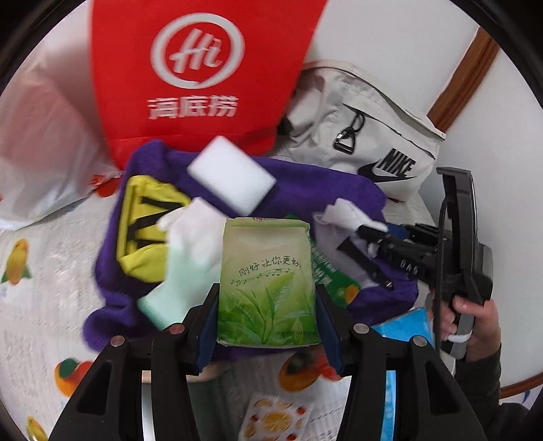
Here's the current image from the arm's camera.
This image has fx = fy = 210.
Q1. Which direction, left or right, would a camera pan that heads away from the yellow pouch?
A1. right

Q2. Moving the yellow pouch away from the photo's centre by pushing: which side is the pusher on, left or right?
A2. right

